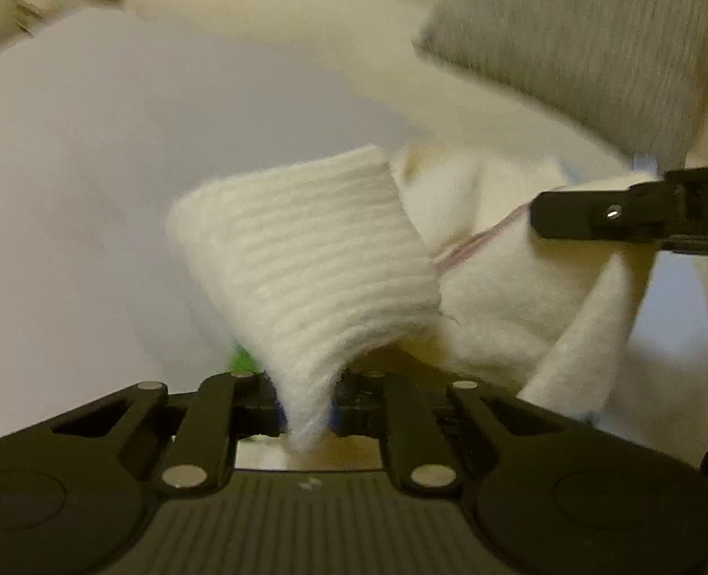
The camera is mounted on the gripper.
the spot at pixel [627, 8] vs the spot at pixel [206, 115] closest: The spot at pixel [627, 8]
the spot at pixel [425, 184] distance from lens: 325 millimeters
the spot at pixel [419, 36] depth (from camera): 561 millimeters
distance from camera to the spot at pixel [353, 63]: 607 millimeters
the spot at pixel [206, 19] distance from lens: 713 millimeters
sensor-to-spot at pixel [551, 421] distance: 81 millimeters
